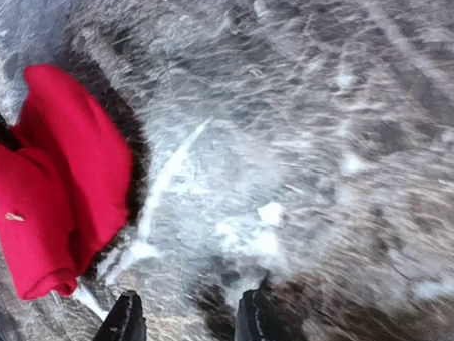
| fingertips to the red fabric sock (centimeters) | 6.9 |
